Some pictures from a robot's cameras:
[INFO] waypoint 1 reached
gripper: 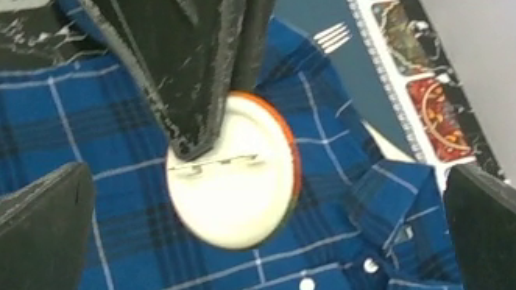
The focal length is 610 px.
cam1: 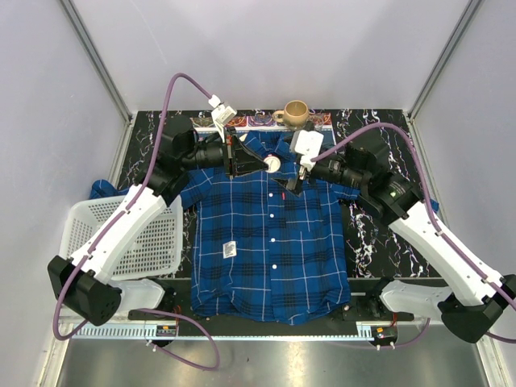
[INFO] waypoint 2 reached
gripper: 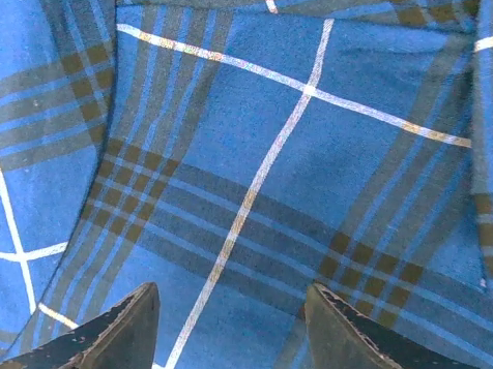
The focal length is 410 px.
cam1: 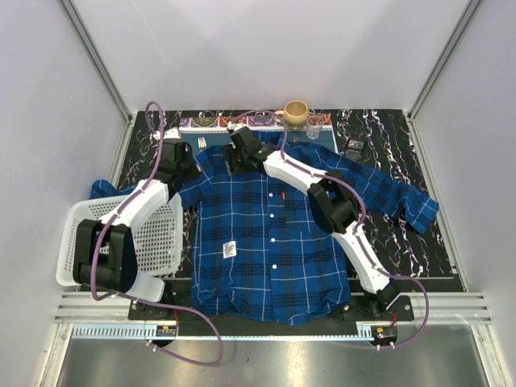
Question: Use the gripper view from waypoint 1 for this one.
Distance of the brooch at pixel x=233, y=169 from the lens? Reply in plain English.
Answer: The depth at the brooch at pixel x=233, y=169 is 0.166 m.

